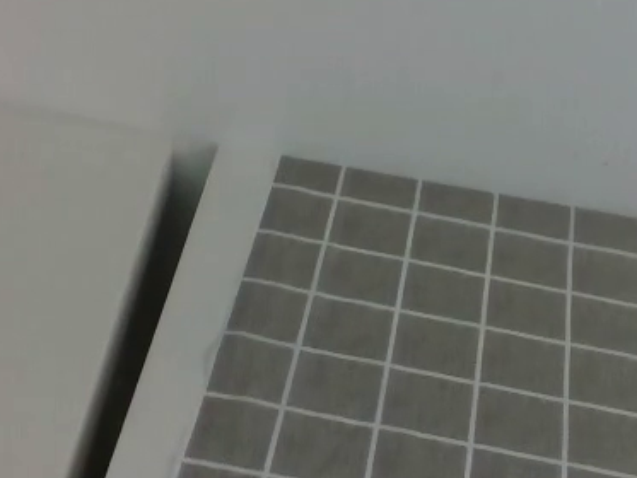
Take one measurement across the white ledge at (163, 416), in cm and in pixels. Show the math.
Physical size ≈ 3.5 cm
Opposite edges: (132, 406), (193, 427)
Apparent size = √((193 - 132)² + (427 - 406)²) = 65 px
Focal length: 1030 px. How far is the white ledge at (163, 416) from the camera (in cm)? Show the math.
Distance from the camera = focal length × physical size / apparent size = 1030 × 3.5 / 65 = 55.5 cm
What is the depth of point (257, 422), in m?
0.551
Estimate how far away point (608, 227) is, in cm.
69.6
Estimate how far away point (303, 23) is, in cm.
60.2
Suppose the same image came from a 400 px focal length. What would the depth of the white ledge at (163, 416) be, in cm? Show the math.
Distance from the camera = focal length × physical size / apparent size = 400 × 3.5 / 65 = 21.5 cm
